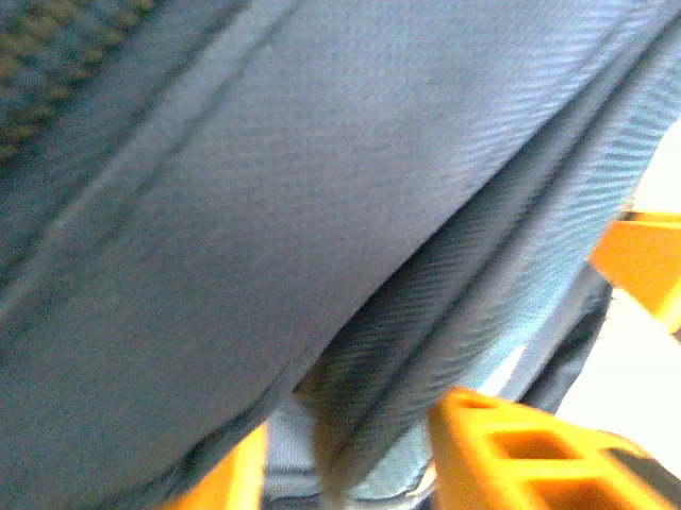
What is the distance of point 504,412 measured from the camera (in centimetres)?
7.4

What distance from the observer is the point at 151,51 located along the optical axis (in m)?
0.043

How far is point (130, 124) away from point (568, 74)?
0.210ft

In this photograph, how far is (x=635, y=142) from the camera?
79 mm

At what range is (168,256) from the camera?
4.9 centimetres

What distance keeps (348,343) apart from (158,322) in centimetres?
3.7

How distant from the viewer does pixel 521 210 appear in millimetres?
72

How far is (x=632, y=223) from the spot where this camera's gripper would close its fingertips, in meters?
0.122

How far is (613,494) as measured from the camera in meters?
0.053

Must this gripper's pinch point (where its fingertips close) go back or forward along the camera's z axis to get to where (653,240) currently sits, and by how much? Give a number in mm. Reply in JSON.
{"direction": "forward", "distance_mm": 43}

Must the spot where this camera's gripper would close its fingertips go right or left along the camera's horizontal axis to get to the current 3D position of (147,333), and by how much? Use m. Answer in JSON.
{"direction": "left", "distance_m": 0.025}

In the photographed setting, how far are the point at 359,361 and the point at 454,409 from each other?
19mm

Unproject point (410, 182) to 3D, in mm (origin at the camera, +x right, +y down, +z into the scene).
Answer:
(11, -10, 61)

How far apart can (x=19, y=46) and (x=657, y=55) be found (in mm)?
92

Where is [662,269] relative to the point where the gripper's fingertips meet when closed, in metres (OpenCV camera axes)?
(0.105, -0.029, 0.039)

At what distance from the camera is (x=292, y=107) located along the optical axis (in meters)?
0.050

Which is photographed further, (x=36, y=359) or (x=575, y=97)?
(x=575, y=97)

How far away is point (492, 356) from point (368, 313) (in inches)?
1.19

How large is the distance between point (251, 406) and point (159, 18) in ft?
0.178

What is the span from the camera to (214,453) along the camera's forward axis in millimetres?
63

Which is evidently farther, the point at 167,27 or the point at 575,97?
the point at 575,97

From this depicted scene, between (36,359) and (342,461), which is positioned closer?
(36,359)

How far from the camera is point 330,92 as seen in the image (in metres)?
0.051

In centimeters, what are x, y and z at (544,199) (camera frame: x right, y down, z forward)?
(3.6, -0.9, 7.2)

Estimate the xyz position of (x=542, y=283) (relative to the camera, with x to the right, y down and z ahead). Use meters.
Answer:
(0.042, 0.006, 0.083)
